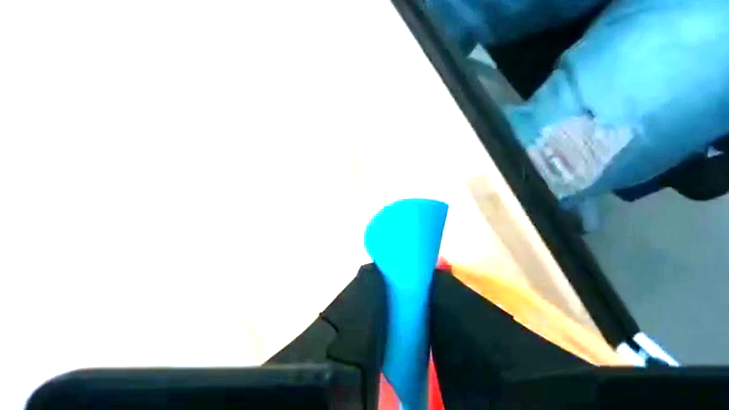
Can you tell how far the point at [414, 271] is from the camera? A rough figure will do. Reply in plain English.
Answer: The distance from the camera to the point at [414, 271] is 4 inches.
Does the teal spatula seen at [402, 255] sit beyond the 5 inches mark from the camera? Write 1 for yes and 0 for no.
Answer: 0
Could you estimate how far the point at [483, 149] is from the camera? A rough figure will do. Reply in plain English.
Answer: The point at [483, 149] lies at roughly 10 inches from the camera.
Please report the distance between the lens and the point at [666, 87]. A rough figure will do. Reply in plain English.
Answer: The z-distance from the camera to the point at [666, 87] is 16 inches.
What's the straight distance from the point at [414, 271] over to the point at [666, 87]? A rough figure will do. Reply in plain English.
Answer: Between the point at [414, 271] and the point at [666, 87], the distance is 18 inches.
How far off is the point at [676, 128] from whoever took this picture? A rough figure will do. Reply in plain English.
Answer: The estimated depth of the point at [676, 128] from the camera is 17 inches.
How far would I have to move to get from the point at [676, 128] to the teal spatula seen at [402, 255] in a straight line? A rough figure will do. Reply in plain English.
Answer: From the point at [676, 128] to the teal spatula seen at [402, 255] it is 18 inches.
